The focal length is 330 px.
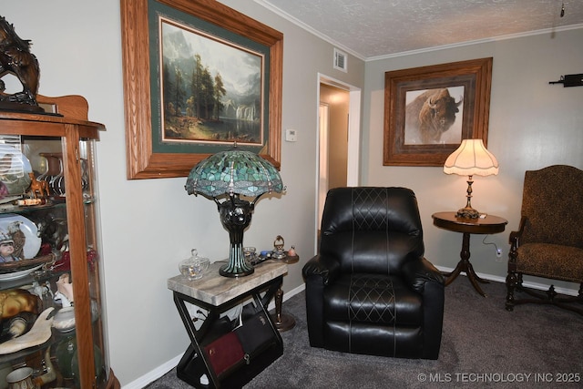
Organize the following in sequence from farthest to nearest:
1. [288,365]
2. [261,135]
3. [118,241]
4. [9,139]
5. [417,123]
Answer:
[417,123]
[261,135]
[288,365]
[118,241]
[9,139]

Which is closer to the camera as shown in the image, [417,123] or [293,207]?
[293,207]

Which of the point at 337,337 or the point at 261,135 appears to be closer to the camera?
the point at 337,337

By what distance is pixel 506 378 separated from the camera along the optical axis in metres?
2.00

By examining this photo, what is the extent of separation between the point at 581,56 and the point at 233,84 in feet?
10.3

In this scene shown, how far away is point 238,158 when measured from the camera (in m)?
1.81

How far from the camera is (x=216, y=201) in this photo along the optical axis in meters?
1.98

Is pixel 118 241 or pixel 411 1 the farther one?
pixel 411 1

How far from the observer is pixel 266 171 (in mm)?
1855

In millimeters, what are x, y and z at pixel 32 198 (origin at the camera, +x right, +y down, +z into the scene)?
(-927, 13, 1196)

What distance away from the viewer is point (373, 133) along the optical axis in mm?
4168

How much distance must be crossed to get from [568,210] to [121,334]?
12.0 ft

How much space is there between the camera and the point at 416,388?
1.92m

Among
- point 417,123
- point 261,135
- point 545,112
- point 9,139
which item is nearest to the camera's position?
point 9,139

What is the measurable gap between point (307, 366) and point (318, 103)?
2.30 m

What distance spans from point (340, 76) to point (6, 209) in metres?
3.17

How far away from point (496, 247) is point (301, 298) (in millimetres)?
2160

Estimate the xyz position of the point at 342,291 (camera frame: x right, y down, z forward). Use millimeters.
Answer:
(336, 637, 2186)

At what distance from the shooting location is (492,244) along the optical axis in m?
3.58

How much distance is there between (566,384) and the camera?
1.94 metres

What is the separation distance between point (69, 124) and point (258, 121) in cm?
154

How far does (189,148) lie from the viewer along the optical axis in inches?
82.8

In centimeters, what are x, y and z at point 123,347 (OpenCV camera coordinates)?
(-92, 83, 182)
